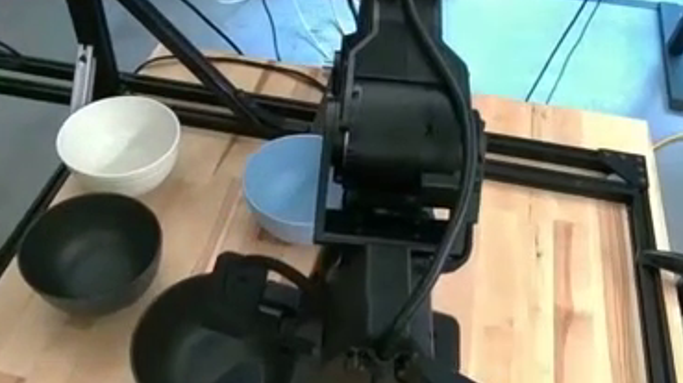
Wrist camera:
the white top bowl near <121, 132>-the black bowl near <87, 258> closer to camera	The black bowl.
